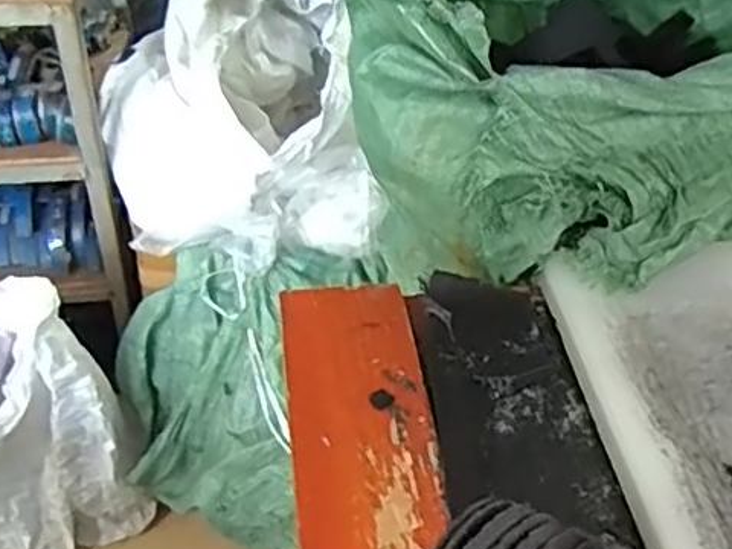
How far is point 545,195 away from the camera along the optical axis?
0.786 meters

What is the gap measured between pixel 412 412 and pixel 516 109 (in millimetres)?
321

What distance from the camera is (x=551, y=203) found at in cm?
78.0

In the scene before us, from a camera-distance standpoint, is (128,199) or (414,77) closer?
(414,77)

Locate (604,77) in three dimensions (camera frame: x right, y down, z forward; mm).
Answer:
(219, -182, 795)

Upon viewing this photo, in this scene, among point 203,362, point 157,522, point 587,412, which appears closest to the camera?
point 587,412

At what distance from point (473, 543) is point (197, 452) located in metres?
1.421

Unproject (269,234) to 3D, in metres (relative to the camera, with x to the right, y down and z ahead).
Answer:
(-0.161, -0.066, 1.415)

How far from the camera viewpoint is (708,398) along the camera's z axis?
0.666m

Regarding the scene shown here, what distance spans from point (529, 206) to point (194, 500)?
99.6 centimetres

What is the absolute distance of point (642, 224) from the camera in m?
0.757

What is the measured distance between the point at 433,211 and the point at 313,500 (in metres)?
0.386

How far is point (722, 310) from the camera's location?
74.4 cm

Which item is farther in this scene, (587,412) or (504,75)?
(504,75)

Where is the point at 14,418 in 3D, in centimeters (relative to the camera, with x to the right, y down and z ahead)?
(-59.5, 24.4, 143.8)

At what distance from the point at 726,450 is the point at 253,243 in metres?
0.959

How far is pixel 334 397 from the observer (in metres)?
0.688

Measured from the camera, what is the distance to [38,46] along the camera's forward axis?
1.698 m

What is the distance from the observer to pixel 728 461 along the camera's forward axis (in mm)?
623

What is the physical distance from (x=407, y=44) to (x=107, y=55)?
3.795 ft

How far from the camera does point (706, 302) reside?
0.753 metres

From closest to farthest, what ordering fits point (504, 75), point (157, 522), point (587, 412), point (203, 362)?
point (587, 412)
point (504, 75)
point (203, 362)
point (157, 522)

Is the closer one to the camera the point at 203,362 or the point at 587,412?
the point at 587,412
